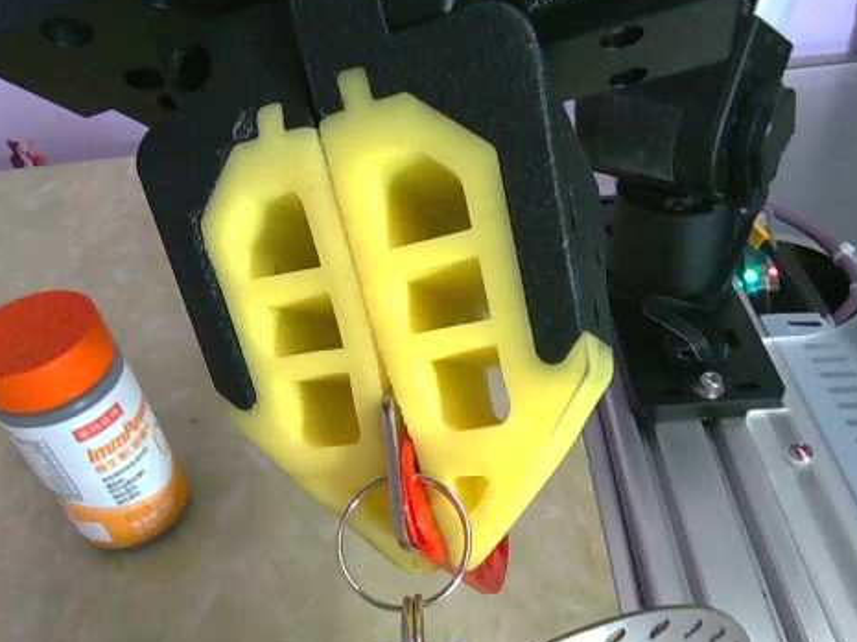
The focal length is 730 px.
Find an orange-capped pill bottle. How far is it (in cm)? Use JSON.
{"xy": [45, 362], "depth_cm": 25.3}
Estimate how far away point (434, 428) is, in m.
0.094
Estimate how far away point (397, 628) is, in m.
0.283
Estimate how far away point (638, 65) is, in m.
0.122
